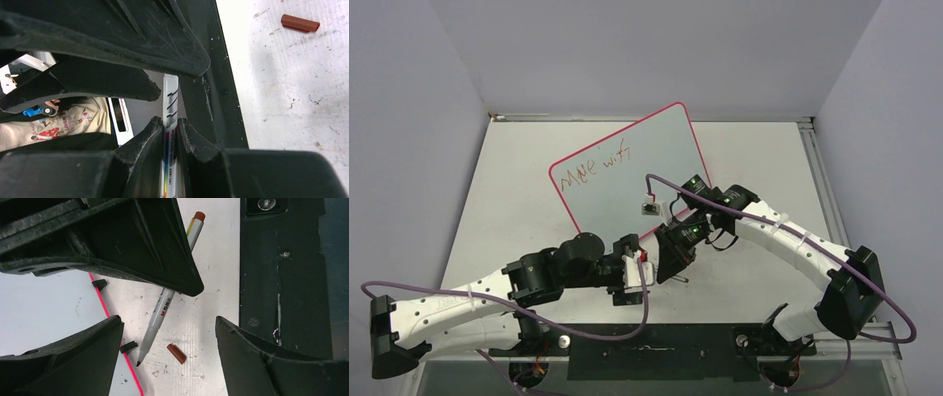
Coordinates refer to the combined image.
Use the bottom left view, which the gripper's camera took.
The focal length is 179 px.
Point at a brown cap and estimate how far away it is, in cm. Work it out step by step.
Position in the image: (176, 353)
Endpoints: (169, 344), (185, 361)
Apparent size = sqrt((185 - 169)^2 + (361 - 344)^2) = 23 px
Actual size: about 4.2 cm
Distance from the camera = focal length * actual size / apparent size = 179 * 4.2 / 23 = 32.7 cm
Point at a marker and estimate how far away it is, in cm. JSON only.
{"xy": [164, 307], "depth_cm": 14.6}
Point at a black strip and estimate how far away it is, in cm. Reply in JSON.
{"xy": [284, 280], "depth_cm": 30.2}
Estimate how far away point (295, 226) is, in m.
0.313
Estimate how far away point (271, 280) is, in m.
0.308
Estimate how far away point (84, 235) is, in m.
0.098
